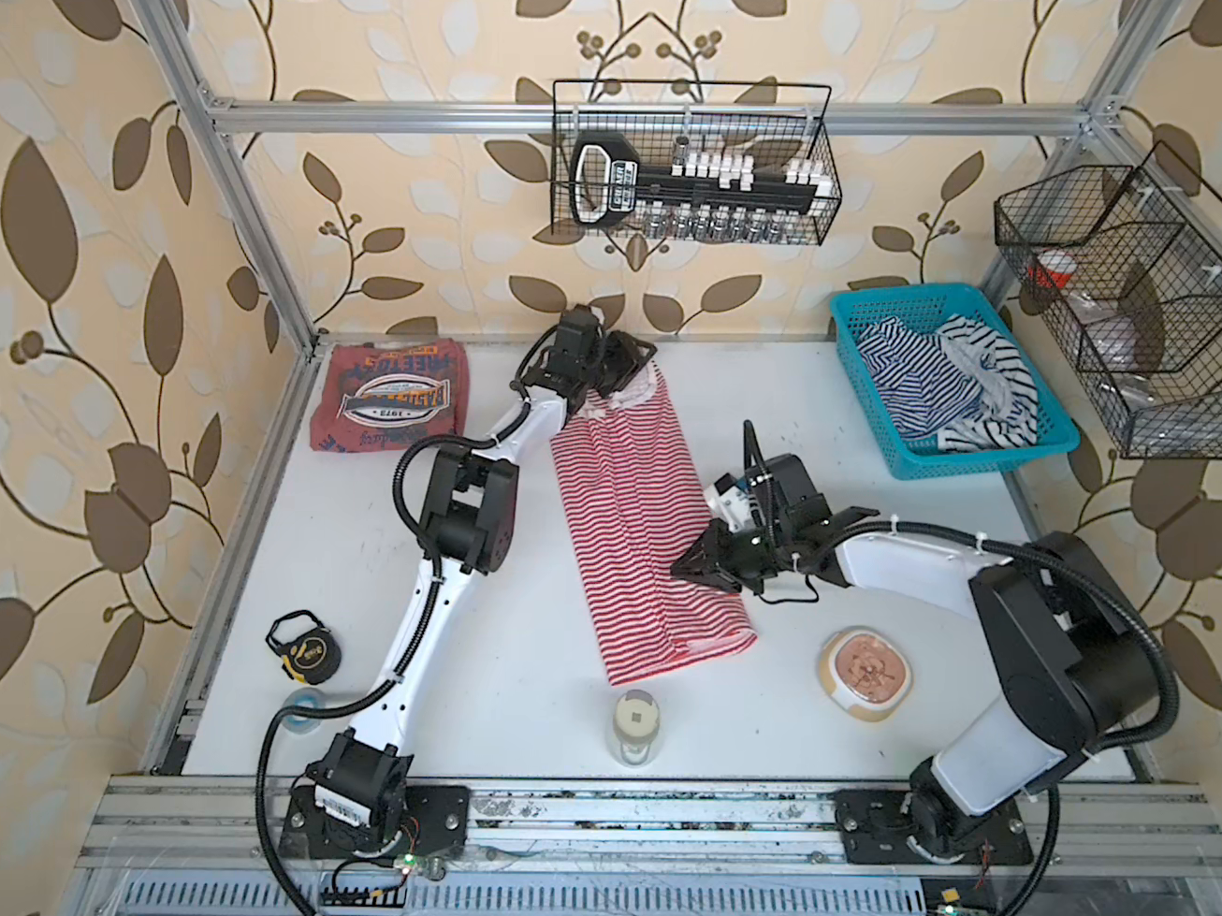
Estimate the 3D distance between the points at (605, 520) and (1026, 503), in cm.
66.5
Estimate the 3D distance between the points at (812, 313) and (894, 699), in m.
0.653
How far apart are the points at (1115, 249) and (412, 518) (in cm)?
91.1
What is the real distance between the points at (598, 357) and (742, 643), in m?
0.429
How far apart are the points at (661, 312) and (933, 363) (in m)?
0.457
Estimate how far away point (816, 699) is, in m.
0.852
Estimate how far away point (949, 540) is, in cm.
57.8
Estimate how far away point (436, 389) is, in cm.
112.0
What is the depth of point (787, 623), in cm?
89.9
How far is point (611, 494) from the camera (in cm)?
101.4
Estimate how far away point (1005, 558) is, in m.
0.516
